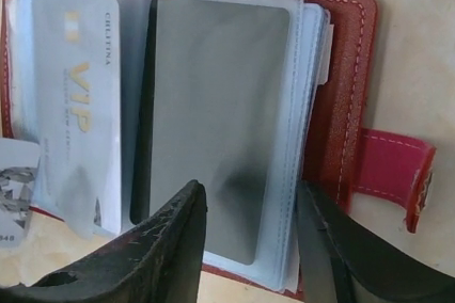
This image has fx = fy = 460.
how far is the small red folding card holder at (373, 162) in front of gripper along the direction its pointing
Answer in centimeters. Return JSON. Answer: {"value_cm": 0.6}
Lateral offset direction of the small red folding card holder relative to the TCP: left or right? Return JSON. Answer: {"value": "right"}
